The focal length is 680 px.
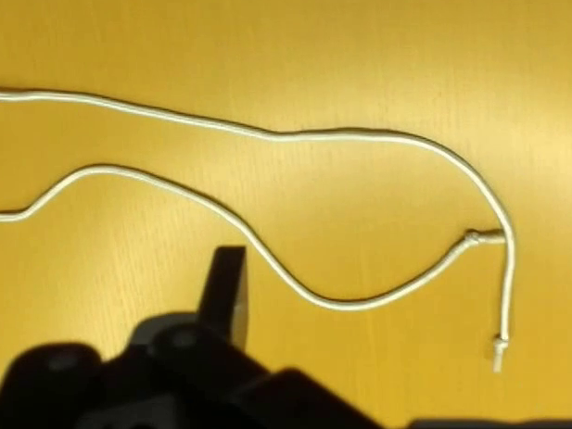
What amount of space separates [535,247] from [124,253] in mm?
328

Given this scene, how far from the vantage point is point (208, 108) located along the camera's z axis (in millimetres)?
514

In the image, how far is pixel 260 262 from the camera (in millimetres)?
555

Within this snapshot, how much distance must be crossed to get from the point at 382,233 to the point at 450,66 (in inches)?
5.46

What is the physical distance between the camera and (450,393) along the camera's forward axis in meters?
0.575

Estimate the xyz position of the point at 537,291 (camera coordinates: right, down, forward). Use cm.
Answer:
(19.7, 6.0, 53.1)

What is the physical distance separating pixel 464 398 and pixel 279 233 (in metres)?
0.211

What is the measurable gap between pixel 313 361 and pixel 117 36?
0.308 metres

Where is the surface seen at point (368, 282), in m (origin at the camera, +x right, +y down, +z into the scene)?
(0.067, 0.054, 0.548)

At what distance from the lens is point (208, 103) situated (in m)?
0.513

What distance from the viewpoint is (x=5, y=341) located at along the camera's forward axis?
0.616m

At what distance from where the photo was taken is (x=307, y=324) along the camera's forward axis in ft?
1.872

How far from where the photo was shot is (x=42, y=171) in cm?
55.1

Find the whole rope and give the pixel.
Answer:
[337,135]

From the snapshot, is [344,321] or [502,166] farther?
[344,321]

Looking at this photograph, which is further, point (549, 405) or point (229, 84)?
point (549, 405)

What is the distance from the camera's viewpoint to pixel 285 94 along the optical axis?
502 mm

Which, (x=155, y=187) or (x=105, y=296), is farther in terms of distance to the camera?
(x=105, y=296)
